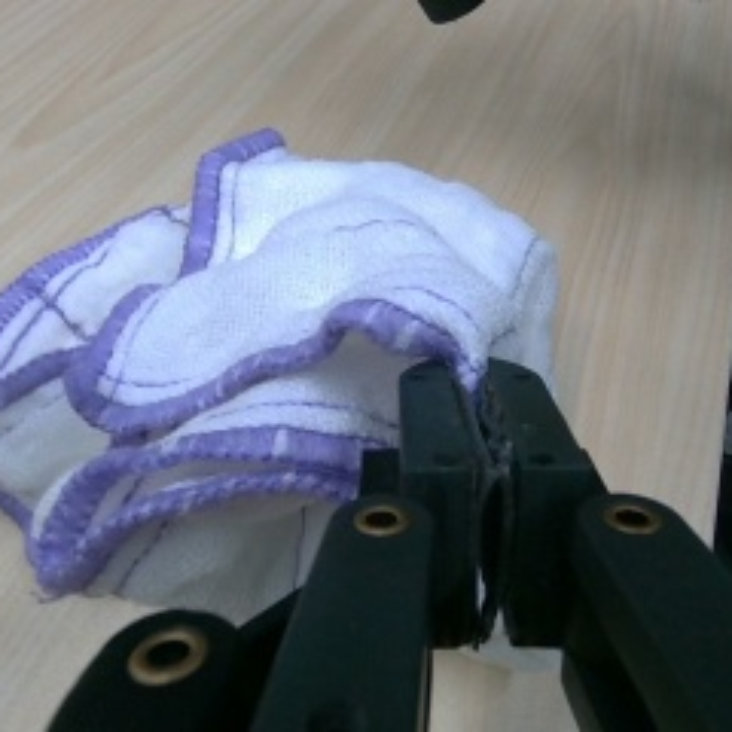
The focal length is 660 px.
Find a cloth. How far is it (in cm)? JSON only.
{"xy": [157, 404], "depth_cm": 11.6}
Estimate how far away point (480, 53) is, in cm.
29.5
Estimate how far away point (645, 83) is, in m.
0.290
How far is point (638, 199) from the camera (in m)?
0.247
